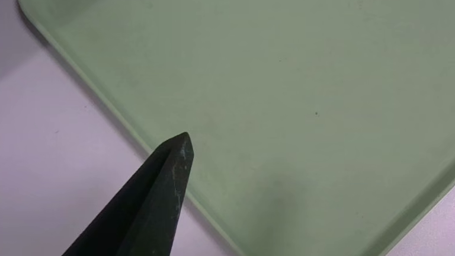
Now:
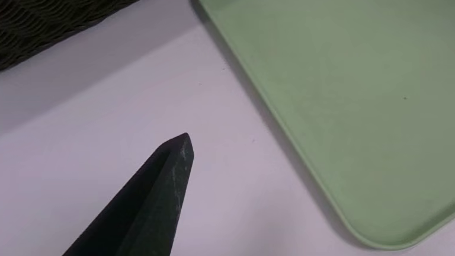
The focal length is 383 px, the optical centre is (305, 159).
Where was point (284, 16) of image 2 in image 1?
[152, 25]
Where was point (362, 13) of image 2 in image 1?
[251, 10]
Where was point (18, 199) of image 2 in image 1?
out of view
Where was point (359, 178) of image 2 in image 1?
[274, 220]
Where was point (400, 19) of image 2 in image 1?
[298, 13]
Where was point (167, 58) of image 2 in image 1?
[4, 102]
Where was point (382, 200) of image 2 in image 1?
[305, 241]
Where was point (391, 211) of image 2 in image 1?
[317, 252]
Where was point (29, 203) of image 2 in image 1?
out of view
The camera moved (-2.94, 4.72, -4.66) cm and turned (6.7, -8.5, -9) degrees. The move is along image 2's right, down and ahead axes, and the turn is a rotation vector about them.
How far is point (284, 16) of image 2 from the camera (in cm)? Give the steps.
Match in image 1: (152, 25)
Lens distortion: small
With the camera's turn undone = (152, 25) rotated by (-6.7, 8.5, 9) degrees = (236, 62)
Shift in x = 236 − 284 = -48 px
Pixels from centre = 236 − 305 = -69 px
Depth = (focal length × move right − pixels from centre × move ahead) ÷ shift = (383 × (-2.94) − (-69) × (-4.66)) ÷ (-48) = (-1126.02 − 321.54) ÷ (-48) = -1447.56 ÷ (-48) = 30.2 cm
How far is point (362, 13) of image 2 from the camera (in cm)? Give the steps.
Match in image 1: (251, 10)
Lens distortion: small
With the camera's turn undone = (251, 10) rotated by (-6.7, 8.5, 9) degrees = (328, 58)
Shift in y = 58 − 13 = 45 px
Pixels from centre = 58 − 159 = -101 px
Depth = (focal length × move down − pixels from centre × move ahead) ÷ shift = (383 × 4.72 − (-101) × (-4.66)) ÷ 45 = (1807.76 − 470.66) ÷ 45 = 1337.1 ÷ 45 = 29.7 cm
